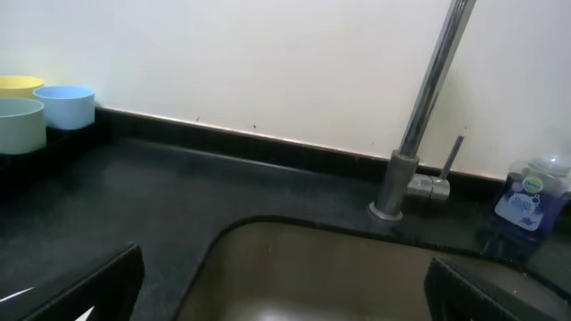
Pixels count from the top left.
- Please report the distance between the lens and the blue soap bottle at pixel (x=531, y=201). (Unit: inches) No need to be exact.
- 15 in
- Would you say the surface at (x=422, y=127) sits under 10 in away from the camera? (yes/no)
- no
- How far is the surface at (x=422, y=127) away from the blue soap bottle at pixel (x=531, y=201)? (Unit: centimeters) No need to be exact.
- 19 cm
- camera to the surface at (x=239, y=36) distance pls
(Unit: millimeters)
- 430 mm
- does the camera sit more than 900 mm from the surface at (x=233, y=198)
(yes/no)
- no
